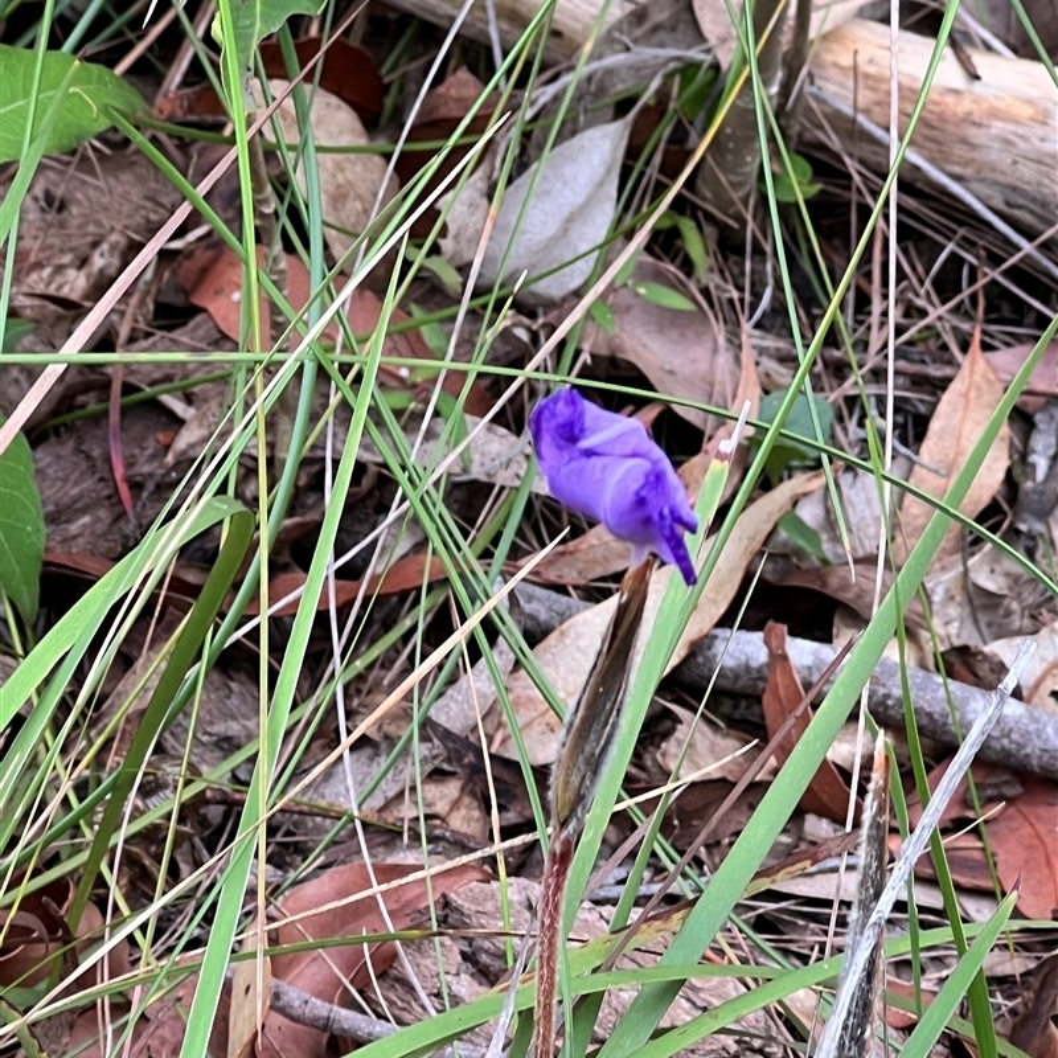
Ignore everything else; how wide is the purple flower at column 614, row 476?
0.7 in

Ignore everything else; how wide is the eucalyptus leaf at column 557, row 216?
1.3 in

Ignore everything else; how wide is the broad green leaf at column 795, row 429?
1.1 in

Between the eucalyptus leaf at column 557, row 216 and the broad green leaf at column 795, row 429, how far is it?
4.1 in

What size is the purple flower at column 614, row 476 along its longest edge?
1.6 in

